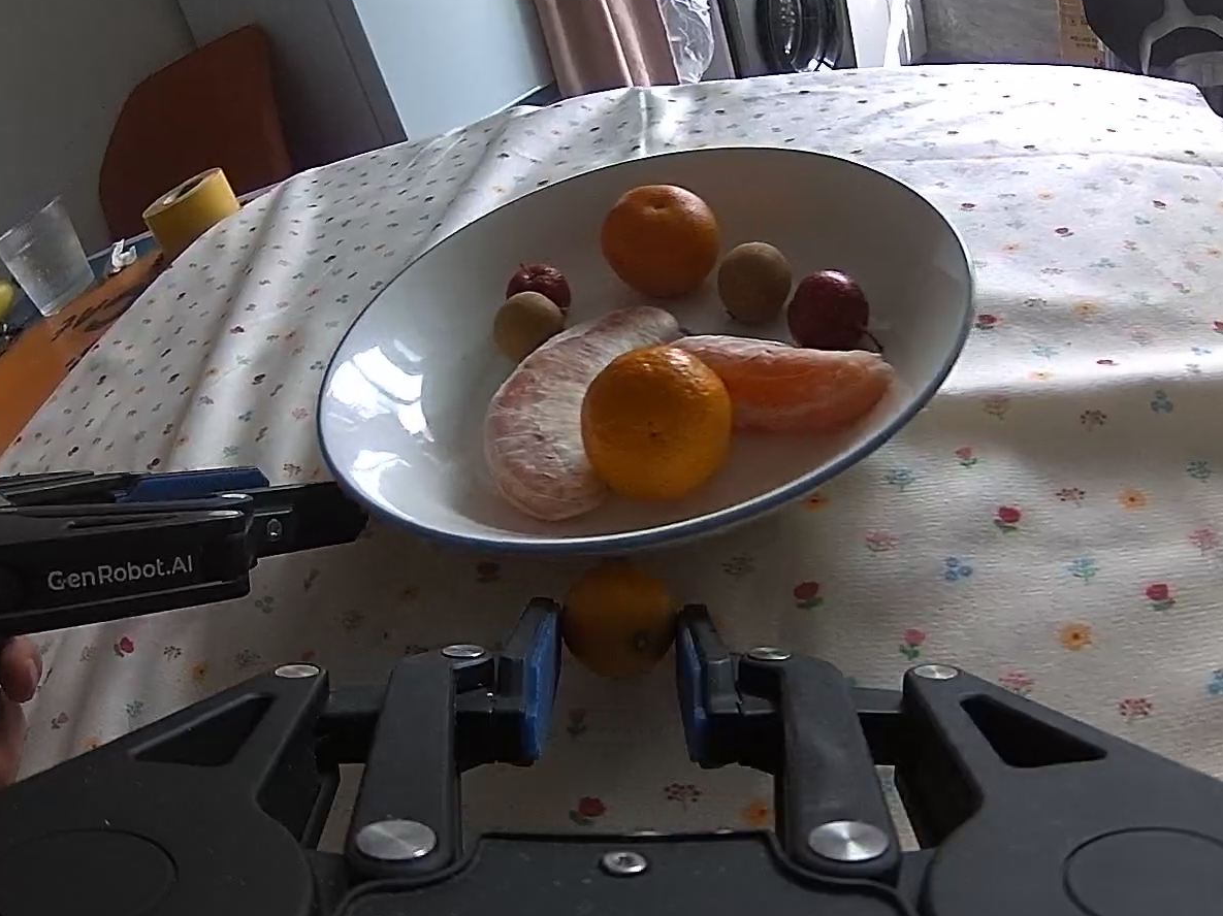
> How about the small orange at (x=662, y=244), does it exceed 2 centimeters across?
Yes
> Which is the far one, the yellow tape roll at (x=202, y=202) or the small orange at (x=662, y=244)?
I think the yellow tape roll.
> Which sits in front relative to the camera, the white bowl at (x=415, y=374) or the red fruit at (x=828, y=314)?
Closer: the red fruit
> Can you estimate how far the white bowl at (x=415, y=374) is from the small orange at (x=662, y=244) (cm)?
They're about 9.9 centimeters apart.
